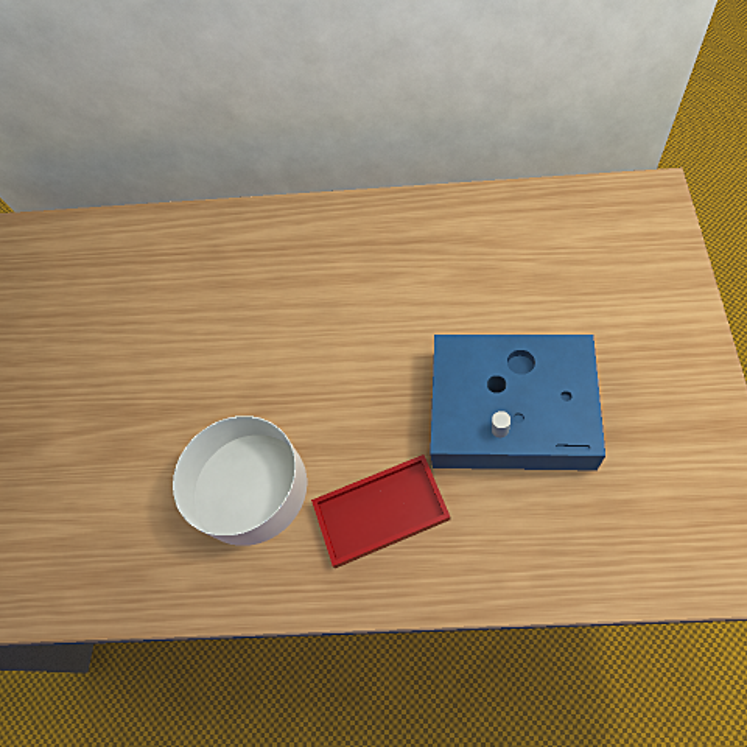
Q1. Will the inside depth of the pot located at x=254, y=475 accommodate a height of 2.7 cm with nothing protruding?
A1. yes

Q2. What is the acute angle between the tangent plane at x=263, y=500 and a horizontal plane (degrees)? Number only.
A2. 0

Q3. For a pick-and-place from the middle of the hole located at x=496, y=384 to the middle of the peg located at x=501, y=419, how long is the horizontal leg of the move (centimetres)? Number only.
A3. 6.0

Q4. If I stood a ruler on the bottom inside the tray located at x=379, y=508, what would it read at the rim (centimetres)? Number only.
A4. 1.0

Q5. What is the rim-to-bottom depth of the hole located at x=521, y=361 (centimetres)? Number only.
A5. 1.6

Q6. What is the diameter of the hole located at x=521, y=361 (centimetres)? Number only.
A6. 3.5

